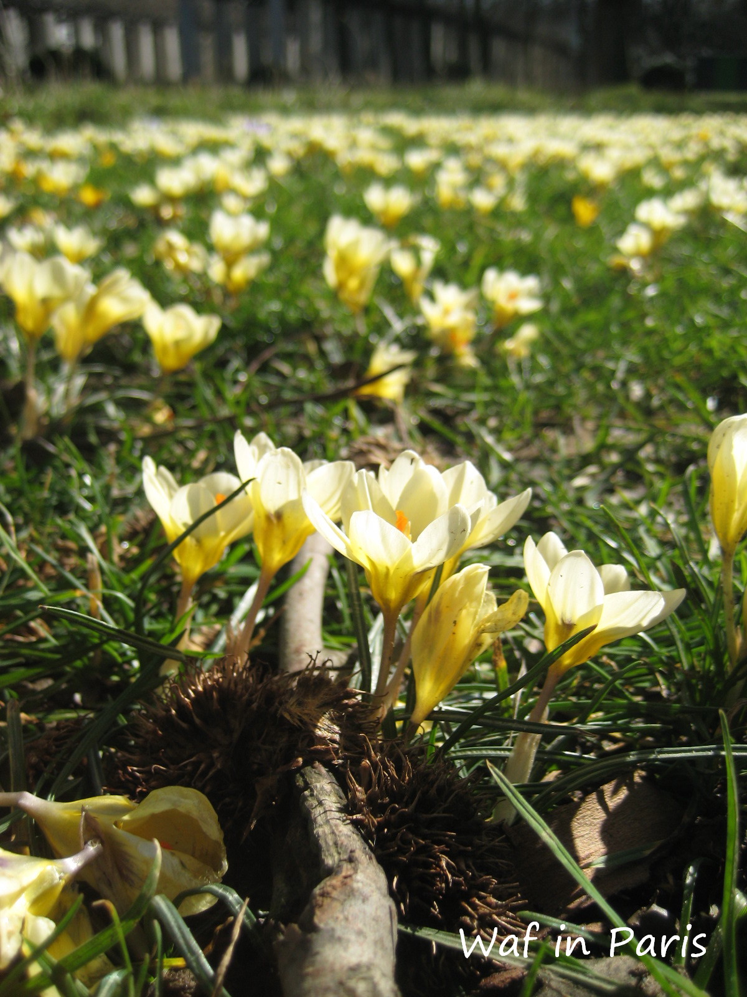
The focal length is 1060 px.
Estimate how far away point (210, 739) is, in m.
0.23
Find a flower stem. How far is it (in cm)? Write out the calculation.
Location: (525, 748)
Edge pixels: (499, 822), (553, 668)
Span in the image = sqrt((553 - 499)**2 + (822 - 668)**2) = 163 px
Physical span ~ 3.6 cm
Depth = focal length * physical span / span in the image = 1060 * 3.6 / 163 = 23.4 cm
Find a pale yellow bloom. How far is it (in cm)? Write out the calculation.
Location: (587, 601)
Edge pixels: (524, 566), (652, 626)
Span in the image = sqrt((652 - 524)**2 + (626 - 566)**2) = 141 px
Physical span ~ 3.0 cm
Depth = focal length * physical span / span in the image = 1060 * 3.0 / 141 = 22.6 cm
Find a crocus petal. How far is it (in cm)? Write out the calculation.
Location: (635, 612)
Edge pixels: (590, 634), (685, 593)
Span in the image = sqrt((685 - 590)**2 + (634 - 593)**2) = 103 px
Physical span ~ 2.2 cm
Depth = focal length * physical span / span in the image = 1060 * 2.2 / 103 = 22.6 cm
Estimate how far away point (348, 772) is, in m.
0.22
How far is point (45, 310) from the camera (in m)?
0.37
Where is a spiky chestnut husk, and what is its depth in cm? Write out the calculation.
Location: (239, 736)
Edge pixels: (117, 762), (368, 710)
Span in the image = sqrt((368 - 117)**2 + (762 - 710)**2) = 256 px
Physical span ~ 5.6 cm
Depth = focal length * physical span / span in the image = 1060 * 5.6 / 256 = 23.2 cm
